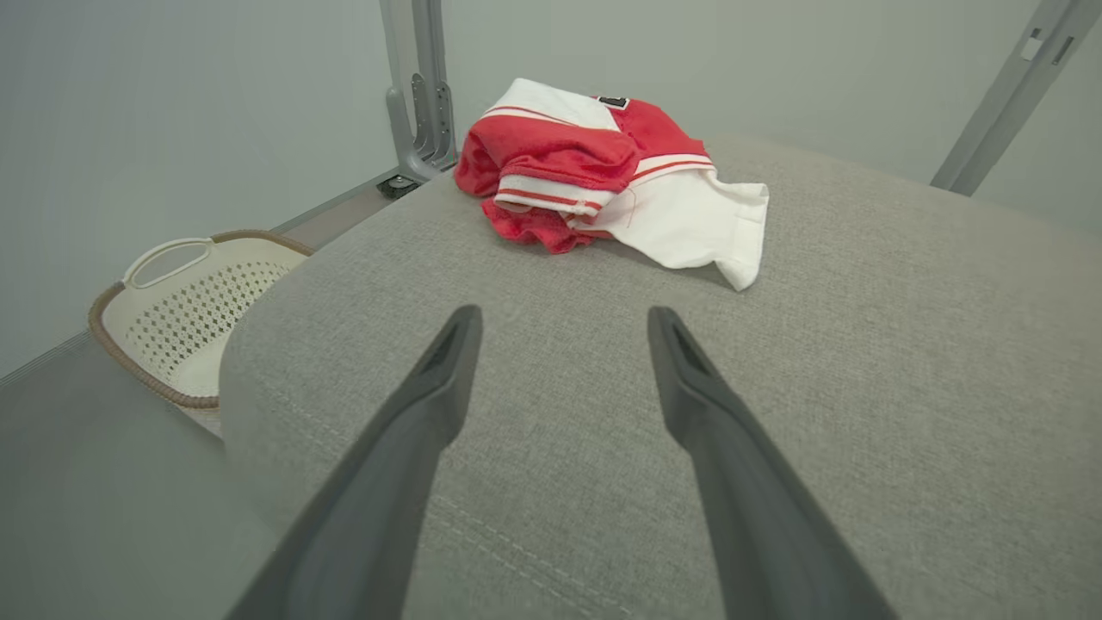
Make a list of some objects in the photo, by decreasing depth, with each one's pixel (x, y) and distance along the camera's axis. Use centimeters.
white plastic laundry basket: [171, 331]; 57.7 cm
red and white jacket: [561, 170]; 24.3 cm

